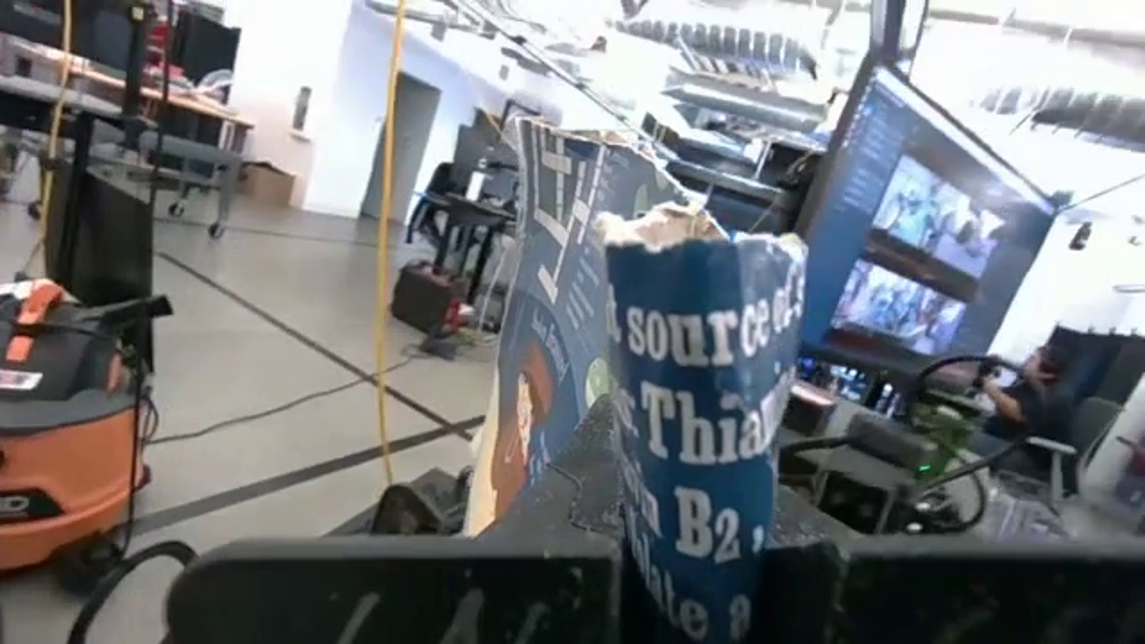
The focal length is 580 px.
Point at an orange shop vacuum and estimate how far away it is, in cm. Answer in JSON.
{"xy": [77, 408], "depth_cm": 127.0}
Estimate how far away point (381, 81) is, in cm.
603.6
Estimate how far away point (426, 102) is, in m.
5.643
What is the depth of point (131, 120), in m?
2.169
